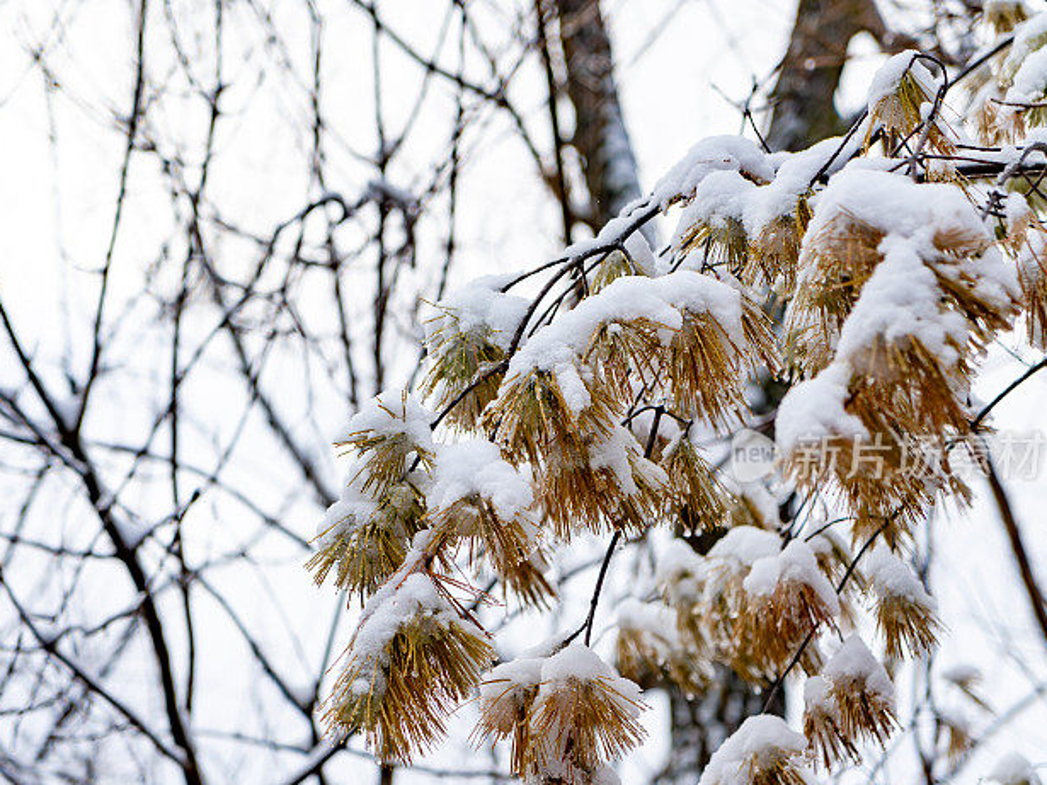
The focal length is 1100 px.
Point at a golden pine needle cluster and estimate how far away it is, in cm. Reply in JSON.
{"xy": [407, 668], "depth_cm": 68.5}
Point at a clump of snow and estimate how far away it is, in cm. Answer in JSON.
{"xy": [896, 206], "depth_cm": 57.9}
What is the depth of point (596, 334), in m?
0.689
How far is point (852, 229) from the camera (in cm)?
59.3
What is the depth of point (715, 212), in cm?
76.2
